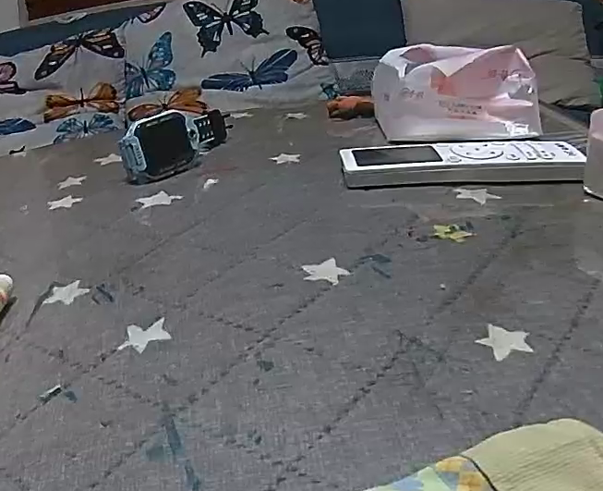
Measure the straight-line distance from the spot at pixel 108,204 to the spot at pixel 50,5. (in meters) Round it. Approximately 2.05 m
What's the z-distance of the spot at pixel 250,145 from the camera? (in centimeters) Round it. Approximately 53 cm
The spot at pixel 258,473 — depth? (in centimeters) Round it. Approximately 20 cm
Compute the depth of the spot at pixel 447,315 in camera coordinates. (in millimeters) Approximately 277 mm
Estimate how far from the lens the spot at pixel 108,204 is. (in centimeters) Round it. Approximately 44 cm
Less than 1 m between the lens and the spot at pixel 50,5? No
